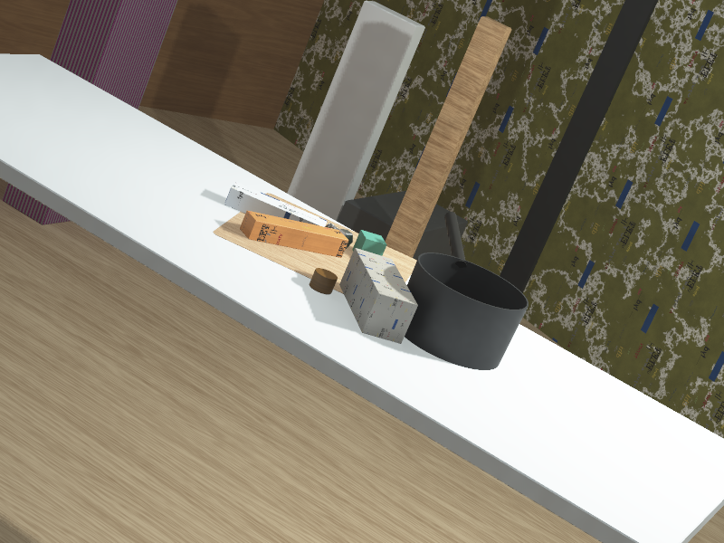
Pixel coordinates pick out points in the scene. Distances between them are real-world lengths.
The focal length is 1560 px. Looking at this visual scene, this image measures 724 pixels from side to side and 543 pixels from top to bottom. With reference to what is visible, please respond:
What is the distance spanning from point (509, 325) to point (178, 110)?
4303 mm

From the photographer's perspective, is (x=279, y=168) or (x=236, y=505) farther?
(x=279, y=168)

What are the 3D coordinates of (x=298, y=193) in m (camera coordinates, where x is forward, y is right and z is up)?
(5.166, -0.211, 0.259)

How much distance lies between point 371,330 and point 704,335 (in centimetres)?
303.8

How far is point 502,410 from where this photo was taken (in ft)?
7.981

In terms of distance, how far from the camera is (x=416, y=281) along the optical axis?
8.393 feet

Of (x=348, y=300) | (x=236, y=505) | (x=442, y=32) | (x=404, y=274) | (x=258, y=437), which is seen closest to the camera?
(x=348, y=300)

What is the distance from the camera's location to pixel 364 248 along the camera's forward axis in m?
2.840

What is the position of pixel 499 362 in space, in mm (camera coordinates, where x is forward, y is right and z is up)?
(2598, 228, -151)

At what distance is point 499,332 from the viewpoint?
2.538 m

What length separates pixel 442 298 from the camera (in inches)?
98.95

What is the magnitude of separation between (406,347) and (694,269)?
303.4 centimetres

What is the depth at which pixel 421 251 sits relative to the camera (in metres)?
4.833

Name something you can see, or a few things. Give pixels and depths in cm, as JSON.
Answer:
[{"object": "block", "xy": [370, 242], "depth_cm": 283.9}, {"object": "box", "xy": [377, 296], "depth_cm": 248.2}]

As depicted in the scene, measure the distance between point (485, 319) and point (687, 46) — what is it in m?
3.196

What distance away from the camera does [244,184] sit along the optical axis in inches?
118.23

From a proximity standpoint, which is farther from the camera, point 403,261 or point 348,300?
point 403,261

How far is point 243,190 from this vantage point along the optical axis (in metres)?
2.835
